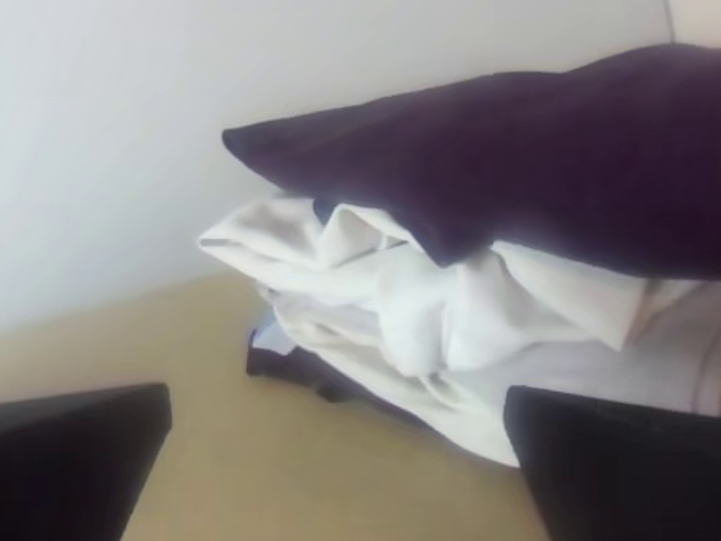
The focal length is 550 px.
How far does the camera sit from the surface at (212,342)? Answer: I'd say 434 millimetres.
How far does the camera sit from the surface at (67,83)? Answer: I'd say 617 millimetres.
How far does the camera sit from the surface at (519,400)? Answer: I'd say 101 millimetres.
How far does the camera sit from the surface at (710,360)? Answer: I'd say 138 millimetres.
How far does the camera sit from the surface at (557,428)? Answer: I'd say 86 millimetres.
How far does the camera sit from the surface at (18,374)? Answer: I'd say 462 millimetres.
